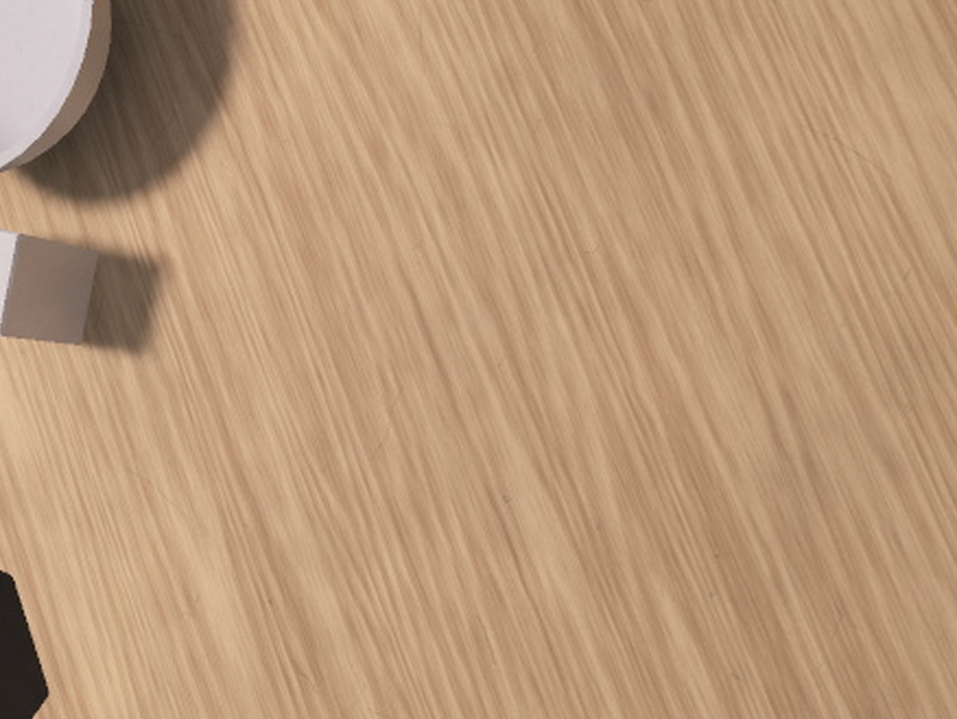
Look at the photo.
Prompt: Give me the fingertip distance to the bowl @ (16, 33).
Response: 27.2 centimetres

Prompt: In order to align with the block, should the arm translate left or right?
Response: Left

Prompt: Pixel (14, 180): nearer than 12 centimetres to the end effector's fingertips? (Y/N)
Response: N

